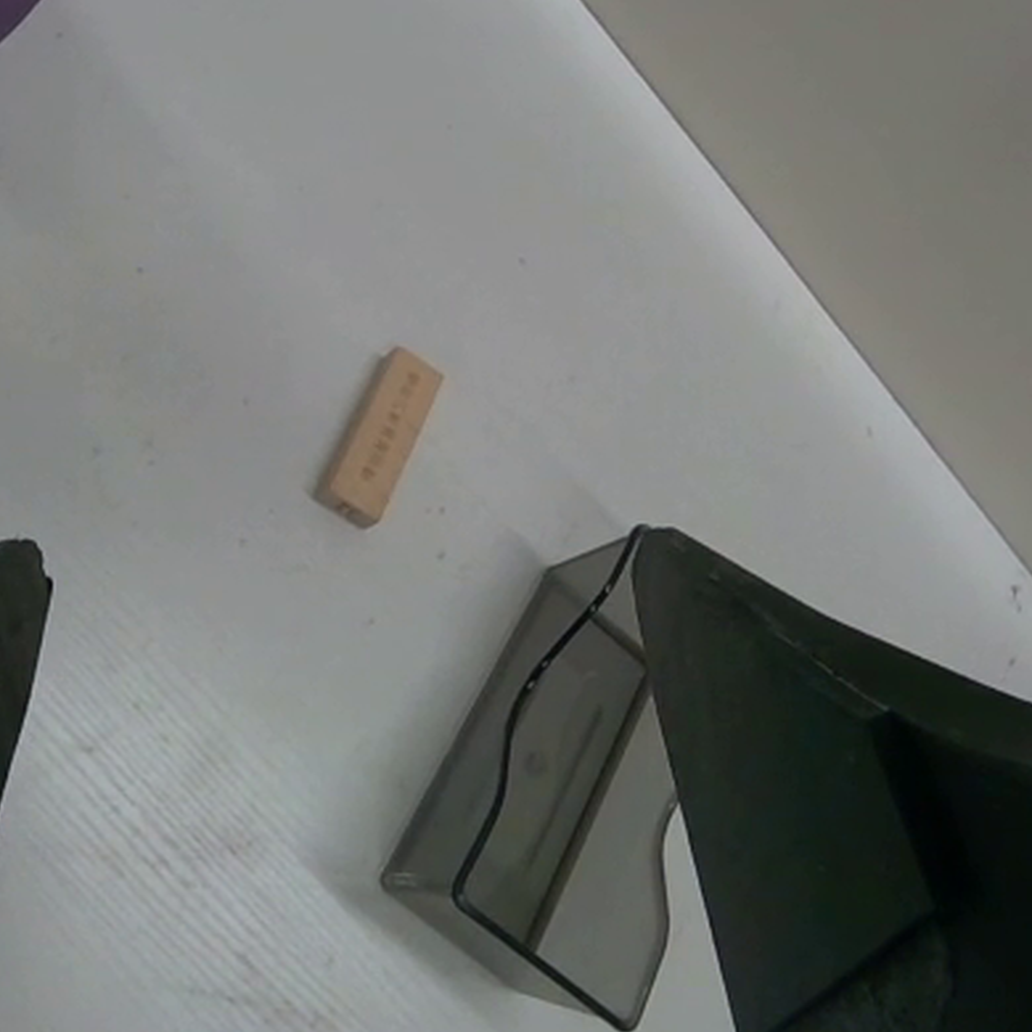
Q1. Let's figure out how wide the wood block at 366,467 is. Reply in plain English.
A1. 0.027 metres wide.

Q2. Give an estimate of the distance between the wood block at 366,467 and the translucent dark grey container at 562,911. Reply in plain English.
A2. Roughly 0.185 metres in a straight line.

